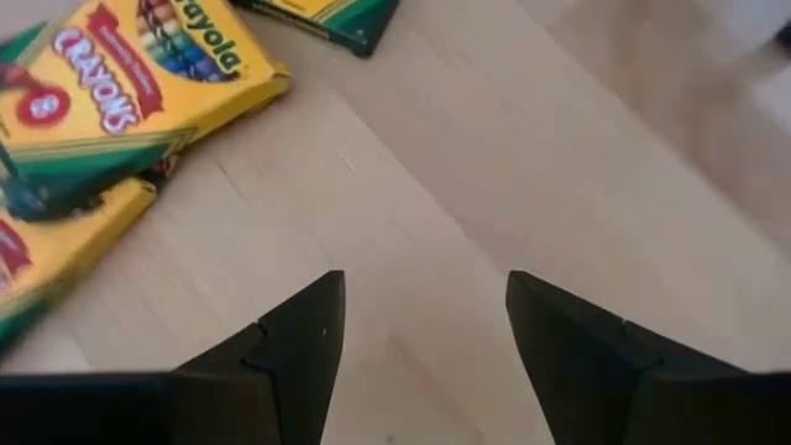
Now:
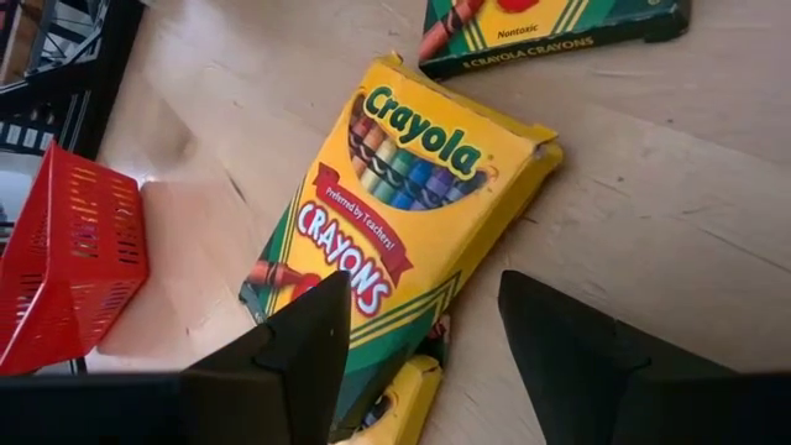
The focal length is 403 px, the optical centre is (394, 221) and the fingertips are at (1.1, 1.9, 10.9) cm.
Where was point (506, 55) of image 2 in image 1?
[281, 14]
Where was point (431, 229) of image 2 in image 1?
[188, 93]
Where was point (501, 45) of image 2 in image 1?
[280, 6]
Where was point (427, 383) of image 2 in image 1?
[141, 197]
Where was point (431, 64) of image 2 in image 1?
out of view
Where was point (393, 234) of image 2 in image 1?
[155, 85]
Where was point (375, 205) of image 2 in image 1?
[147, 60]
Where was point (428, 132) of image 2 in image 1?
[210, 31]
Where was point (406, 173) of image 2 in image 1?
[182, 49]
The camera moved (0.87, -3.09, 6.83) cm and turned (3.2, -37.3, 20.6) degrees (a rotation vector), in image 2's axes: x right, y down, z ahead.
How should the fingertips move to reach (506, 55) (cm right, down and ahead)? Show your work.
Match in image 1: (281, 14)
Lens distortion: small, but the parallax is too slight for a reliable depth
Depth by eye: about 11.7 cm
Right of the camera = (x - centre x) * depth / focal length = (506 - 394) * 11.7 / 403 = 3.3 cm
Down from the camera = (y - centre y) * depth / focal length = (55 - 221) * 11.7 / 403 = -4.8 cm
From the fingertips = (right, down, depth) - fingertips = (3.3, -4.8, 11.7) - (1.1, 1.9, 10.9) = (2.2, -6.7, 0.8) cm
Between the fingers? no
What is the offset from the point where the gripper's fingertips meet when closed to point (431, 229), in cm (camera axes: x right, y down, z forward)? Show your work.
Match in image 1: (188, 93)
Lens distortion: small
Corrected for the turn = (188, 93) rotated by (-3.2, 37.3, -20.6) degrees = (439, 157)
Shift in y = 157 - 229 = -72 px
Pixels from centre = 157 - 221 = -64 px
Depth = (focal length * move down - pixels from centre * move ahead) / shift = (403 * (-3.09) - (-64) * 6.83) / (-72) = (-1245.27 - (-437.12)) / (-72) = -808.15 / (-72) = 11.2 cm
Right of the camera = (x - centre x) * depth / focal length = (431 - 394) * 11.2 / 403 = 1.0 cm
Down from the camera = (y - centre y) * depth / focal length = (229 - 221) * 11.2 / 403 = 0.2 cm
From the fingertips = (right, down, depth) - fingertips = (1.0, 0.2, 11.2) - (1.1, 1.9, 10.9) = (-0.1, -1.7, 0.3) cm
Between the fingers? maybe
